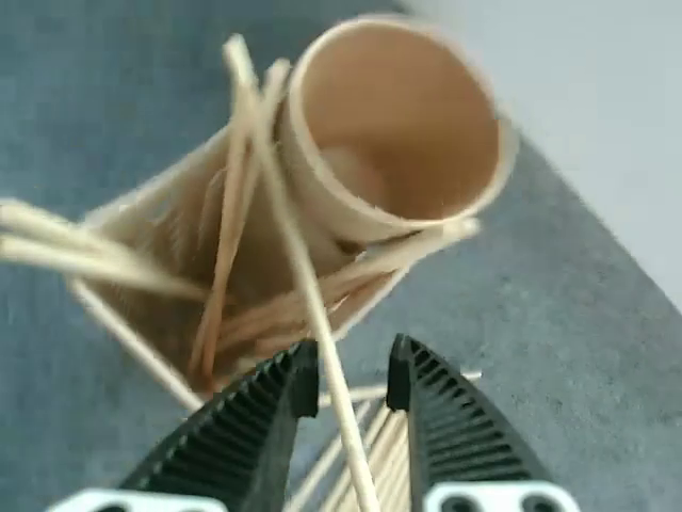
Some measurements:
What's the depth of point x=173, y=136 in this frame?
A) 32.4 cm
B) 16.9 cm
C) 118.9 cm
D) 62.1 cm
A) 32.4 cm
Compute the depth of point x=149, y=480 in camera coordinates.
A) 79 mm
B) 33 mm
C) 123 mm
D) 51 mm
A) 79 mm
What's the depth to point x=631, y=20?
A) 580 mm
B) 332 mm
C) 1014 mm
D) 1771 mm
B) 332 mm
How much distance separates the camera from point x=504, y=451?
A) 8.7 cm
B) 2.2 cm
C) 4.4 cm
A) 8.7 cm
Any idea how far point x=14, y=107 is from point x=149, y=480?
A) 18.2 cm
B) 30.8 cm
B) 30.8 cm
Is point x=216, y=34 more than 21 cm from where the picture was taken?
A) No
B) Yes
B) Yes
